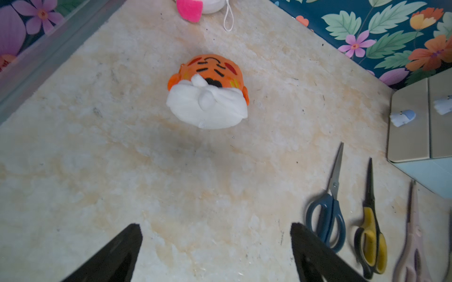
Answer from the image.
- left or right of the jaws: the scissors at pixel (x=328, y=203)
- Right
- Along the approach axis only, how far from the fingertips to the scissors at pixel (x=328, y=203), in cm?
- 11 cm
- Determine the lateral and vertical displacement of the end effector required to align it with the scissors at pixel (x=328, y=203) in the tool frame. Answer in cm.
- 16 cm right, 9 cm down
